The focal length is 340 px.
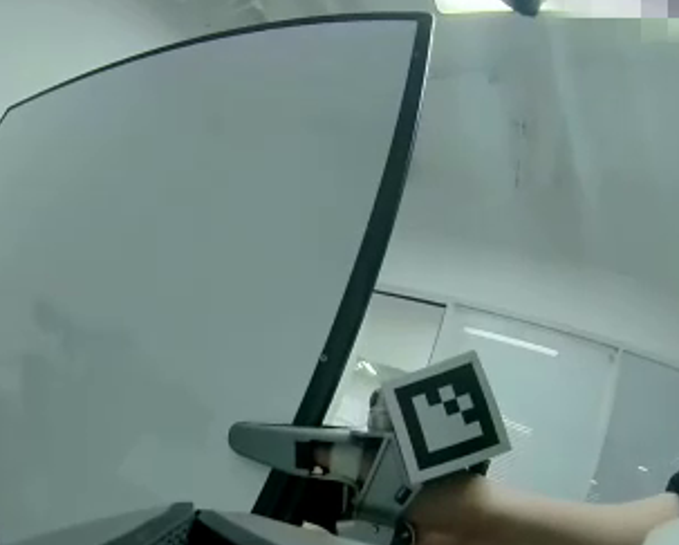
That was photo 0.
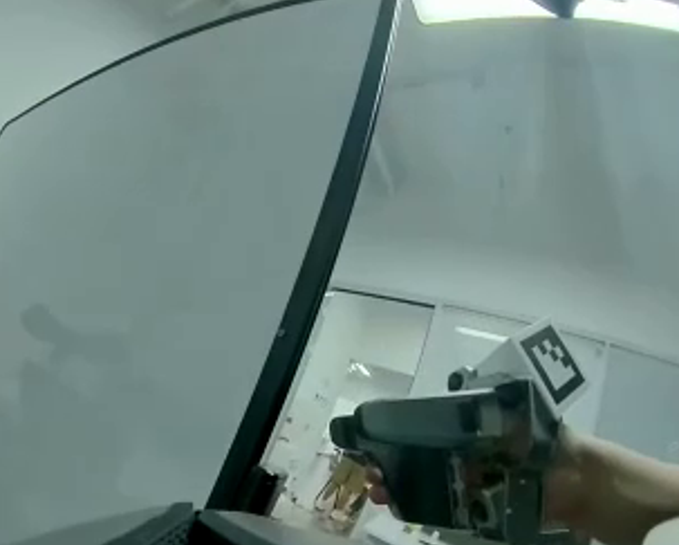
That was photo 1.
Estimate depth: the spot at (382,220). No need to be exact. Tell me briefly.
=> 3518 millimetres from the camera.
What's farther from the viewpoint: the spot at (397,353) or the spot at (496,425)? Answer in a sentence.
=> The more distant is the spot at (397,353).
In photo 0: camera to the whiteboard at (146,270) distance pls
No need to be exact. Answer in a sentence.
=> The camera is 286 millimetres from the whiteboard at (146,270).
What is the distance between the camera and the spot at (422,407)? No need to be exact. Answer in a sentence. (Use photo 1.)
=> It's roughly 217 millimetres from the lens.
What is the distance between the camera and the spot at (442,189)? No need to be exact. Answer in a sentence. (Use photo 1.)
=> That's 3489 millimetres.
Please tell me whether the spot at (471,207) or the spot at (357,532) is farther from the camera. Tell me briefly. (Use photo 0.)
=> Farther: the spot at (471,207)
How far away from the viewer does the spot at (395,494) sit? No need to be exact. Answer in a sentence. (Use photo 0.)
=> The depth is 189 millimetres.
